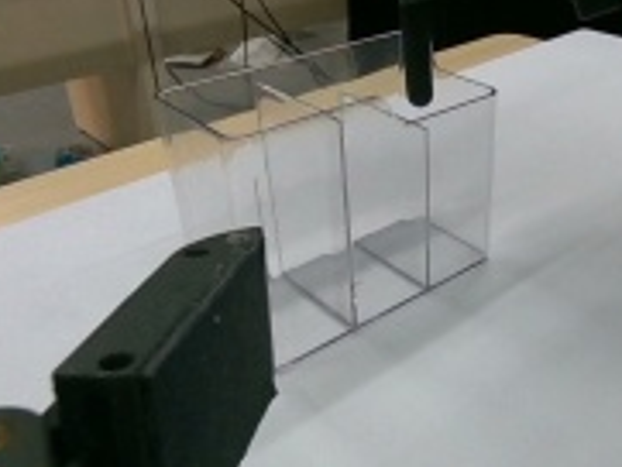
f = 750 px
If I'm looking through this camera, how far away is the surface at 18,15? Round it.
Answer:
159 cm.
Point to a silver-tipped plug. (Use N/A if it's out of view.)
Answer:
N/A
